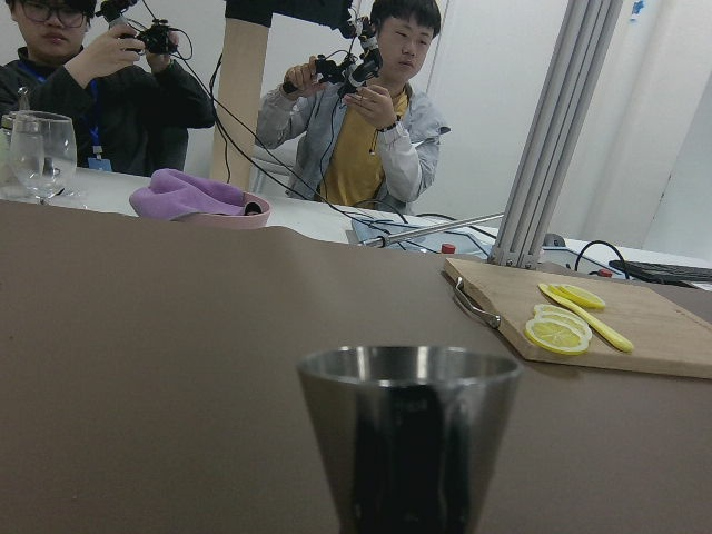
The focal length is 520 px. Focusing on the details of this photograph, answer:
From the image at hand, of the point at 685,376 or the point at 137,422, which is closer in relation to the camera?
the point at 137,422

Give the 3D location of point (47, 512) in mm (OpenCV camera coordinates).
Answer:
(-139, 109, 231)

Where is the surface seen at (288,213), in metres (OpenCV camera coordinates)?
(-0.161, -0.135, 1.227)

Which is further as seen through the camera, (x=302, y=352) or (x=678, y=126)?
(x=678, y=126)

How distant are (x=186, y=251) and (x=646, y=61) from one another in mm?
2615

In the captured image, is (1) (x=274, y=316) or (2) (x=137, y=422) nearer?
(2) (x=137, y=422)

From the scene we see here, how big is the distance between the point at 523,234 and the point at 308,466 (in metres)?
0.55

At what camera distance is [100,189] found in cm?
108.0

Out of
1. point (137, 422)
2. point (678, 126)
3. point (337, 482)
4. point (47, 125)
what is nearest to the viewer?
point (337, 482)

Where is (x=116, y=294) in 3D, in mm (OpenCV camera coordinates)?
(-204, 21, 440)

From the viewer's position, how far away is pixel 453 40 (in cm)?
253.5

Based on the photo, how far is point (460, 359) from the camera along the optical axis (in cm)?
22.0

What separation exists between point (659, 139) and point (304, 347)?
2.49m

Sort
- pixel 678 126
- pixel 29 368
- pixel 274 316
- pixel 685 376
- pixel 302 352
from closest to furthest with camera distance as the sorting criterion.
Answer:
pixel 29 368
pixel 302 352
pixel 274 316
pixel 685 376
pixel 678 126

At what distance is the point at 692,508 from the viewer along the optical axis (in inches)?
12.91

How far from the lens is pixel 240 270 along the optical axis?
1.798 feet

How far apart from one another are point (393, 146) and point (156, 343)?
3.639 ft

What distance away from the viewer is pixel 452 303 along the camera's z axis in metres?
0.58

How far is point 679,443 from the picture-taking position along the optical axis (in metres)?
0.40

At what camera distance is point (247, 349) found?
0.40 metres

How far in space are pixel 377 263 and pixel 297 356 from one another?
0.925 feet

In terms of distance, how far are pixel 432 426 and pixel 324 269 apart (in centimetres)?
47.0

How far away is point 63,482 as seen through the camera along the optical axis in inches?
9.79
